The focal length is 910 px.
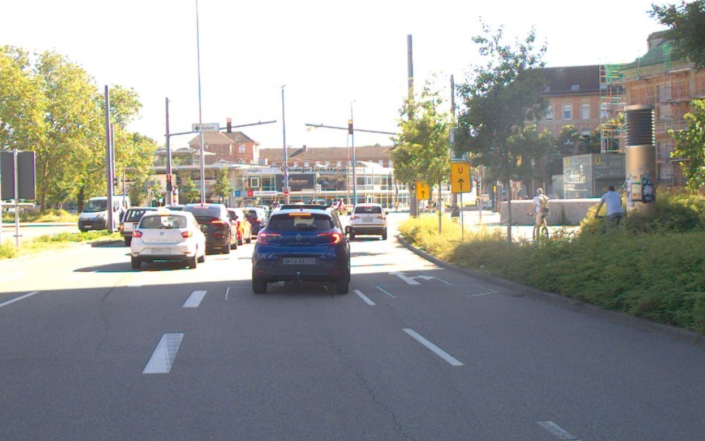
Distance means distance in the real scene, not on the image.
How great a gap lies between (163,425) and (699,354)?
5966mm

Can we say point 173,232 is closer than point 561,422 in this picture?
No

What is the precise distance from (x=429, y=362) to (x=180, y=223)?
15.5 metres

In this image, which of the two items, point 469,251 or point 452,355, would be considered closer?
point 452,355

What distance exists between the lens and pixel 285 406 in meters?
7.23

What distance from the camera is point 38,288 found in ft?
59.3

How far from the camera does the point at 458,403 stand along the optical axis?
7346 mm

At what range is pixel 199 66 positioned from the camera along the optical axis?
58.8 metres

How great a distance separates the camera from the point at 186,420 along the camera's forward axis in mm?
6906

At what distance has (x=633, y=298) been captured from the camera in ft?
39.9

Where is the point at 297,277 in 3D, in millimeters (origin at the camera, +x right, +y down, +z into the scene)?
(-966, 969, 16292)

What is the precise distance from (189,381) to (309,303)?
22.8 ft

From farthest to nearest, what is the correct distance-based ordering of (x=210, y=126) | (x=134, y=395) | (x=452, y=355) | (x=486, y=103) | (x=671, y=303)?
(x=210, y=126)
(x=486, y=103)
(x=671, y=303)
(x=452, y=355)
(x=134, y=395)

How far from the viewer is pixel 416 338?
36.3 feet

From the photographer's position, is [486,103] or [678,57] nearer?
[678,57]

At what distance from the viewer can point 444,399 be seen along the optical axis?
24.4ft

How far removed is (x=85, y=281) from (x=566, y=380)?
13.7 meters

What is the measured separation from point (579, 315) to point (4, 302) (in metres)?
9.19

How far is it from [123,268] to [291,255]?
8718 mm

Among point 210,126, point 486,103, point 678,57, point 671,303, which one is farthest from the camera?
point 210,126

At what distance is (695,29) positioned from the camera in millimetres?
9903

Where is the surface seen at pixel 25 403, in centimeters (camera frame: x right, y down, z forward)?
(-261, 139, 739)

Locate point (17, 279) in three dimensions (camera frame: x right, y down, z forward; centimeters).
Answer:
(-725, 123, 2008)
